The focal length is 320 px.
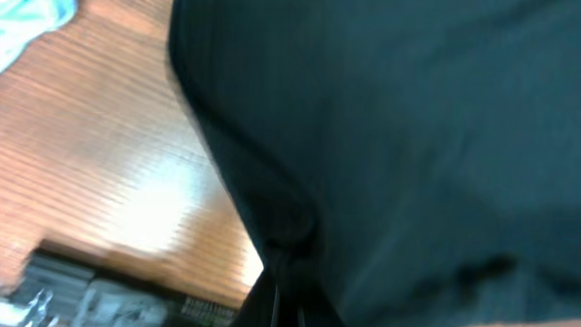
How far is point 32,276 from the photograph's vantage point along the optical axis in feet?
0.828

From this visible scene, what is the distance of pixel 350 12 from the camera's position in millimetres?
207

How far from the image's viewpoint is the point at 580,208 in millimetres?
269

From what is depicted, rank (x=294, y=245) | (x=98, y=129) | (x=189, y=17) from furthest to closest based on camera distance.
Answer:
(x=294, y=245) → (x=98, y=129) → (x=189, y=17)

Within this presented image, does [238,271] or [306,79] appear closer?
[306,79]

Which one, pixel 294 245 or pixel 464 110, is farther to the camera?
pixel 294 245

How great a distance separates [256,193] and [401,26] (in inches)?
6.27

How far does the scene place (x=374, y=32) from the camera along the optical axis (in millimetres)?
213

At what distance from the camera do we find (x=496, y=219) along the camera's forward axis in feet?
0.893

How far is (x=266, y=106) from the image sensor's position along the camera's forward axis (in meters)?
0.229

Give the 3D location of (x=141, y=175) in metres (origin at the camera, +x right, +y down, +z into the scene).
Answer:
(-0.114, 0.009, 0.243)

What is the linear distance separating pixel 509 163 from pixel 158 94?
0.274 m

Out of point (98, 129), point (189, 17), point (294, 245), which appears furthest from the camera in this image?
point (294, 245)

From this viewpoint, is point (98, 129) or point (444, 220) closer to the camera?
point (98, 129)

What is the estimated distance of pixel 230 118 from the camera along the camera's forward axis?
0.758 feet

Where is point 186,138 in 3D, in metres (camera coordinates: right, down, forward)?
(-0.077, -0.018, 0.236)

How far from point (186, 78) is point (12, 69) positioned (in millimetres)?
114

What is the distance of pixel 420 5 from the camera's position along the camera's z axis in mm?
207

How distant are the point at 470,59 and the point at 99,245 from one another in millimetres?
321

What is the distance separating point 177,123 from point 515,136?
0.845ft

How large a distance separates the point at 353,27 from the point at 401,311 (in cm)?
24.8

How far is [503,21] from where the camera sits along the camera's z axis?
21.4 centimetres

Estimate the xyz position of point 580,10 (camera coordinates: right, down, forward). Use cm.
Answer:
(19.3, -10.2, 21.2)
